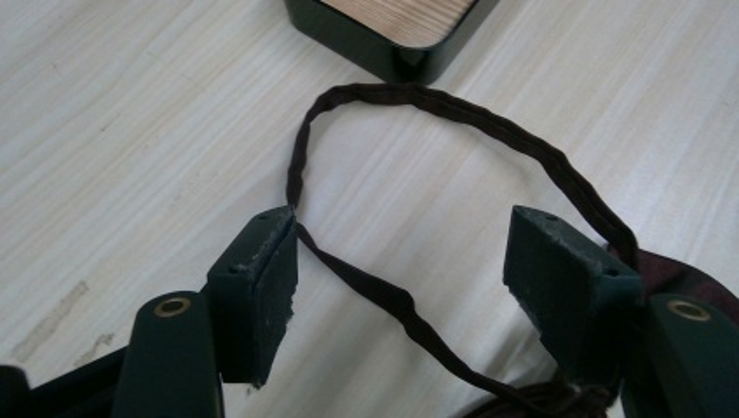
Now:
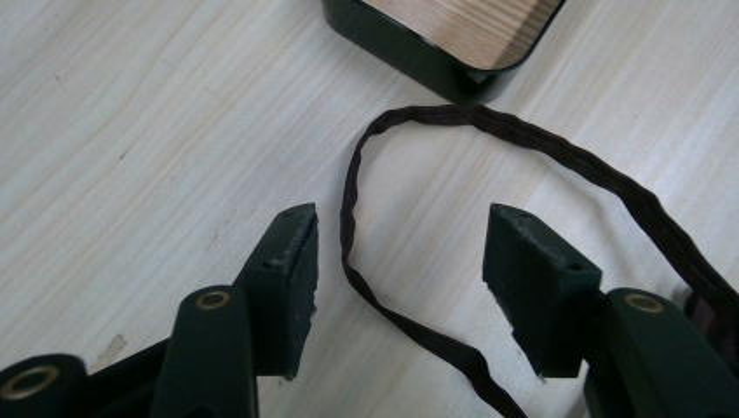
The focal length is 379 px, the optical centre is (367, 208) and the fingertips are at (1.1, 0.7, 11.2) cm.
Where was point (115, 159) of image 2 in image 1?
[97, 131]
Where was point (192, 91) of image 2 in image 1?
[170, 77]
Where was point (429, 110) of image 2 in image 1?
[370, 87]
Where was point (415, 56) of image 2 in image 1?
[365, 47]
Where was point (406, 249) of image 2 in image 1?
[349, 208]
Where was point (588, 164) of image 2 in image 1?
[510, 133]
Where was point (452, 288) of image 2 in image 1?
[389, 242]
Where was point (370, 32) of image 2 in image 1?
[328, 28]
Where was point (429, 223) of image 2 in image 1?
[370, 185]
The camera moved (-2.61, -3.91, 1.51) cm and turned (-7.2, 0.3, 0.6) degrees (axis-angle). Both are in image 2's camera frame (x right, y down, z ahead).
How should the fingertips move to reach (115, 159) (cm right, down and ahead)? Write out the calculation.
Match in image 1: (97, 131)
Lens distortion: small
Corrected for the turn = (97, 131) rotated by (7.2, -0.3, -0.6) degrees = (84, 82)
Parallax in y = 82 - 159 = -77 px
Pixels from centre = 82 - 208 = -126 px
Depth = (focal length * move down - pixels from centre * move ahead) / parallax = (379 * (-3.91) - (-126) * 1.51) / (-77) = (-1481.89 - (-190.26)) / (-77) = -1291.63 / (-77) = 16.8 cm
Right of the camera = (x - centre x) * depth / focal length = (115 - 367) * 16.8 / 379 = -11.2 cm
Down from the camera = (y - centre y) * depth / focal length = (159 - 208) * 16.8 / 379 = -2.2 cm
Offset = (right, down, depth) - fingertips = (-11.2, -2.2, 16.8) - (1.1, 0.7, 11.2) = (-12.3, -2.9, 5.6) cm
Between the fingers? no
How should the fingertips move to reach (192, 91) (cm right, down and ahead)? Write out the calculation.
Match in image 1: (170, 77)
Lens distortion: small
Corrected for the turn = (170, 77) rotated by (7.2, -0.3, -0.6) degrees = (155, 23)
Parallax in y = 23 - 91 = -68 px
Pixels from centre = 23 - 208 = -185 px
Depth = (focal length * move down - pixels from centre * move ahead) / parallax = (379 * (-3.91) - (-185) * 1.51) / (-68) = (-1481.89 - (-279.35)) / (-68) = -1202.54 / (-68) = 17.7 cm
Right of the camera = (x - centre x) * depth / focal length = (192 - 367) * 17.7 / 379 = -8.2 cm
Down from the camera = (y - centre y) * depth / focal length = (91 - 208) * 17.7 / 379 = -5.5 cm
Offset = (right, down, depth) - fingertips = (-8.2, -5.5, 17.7) - (1.1, 0.7, 11.2) = (-9.3, -6.2, 6.5) cm
Between the fingers? no
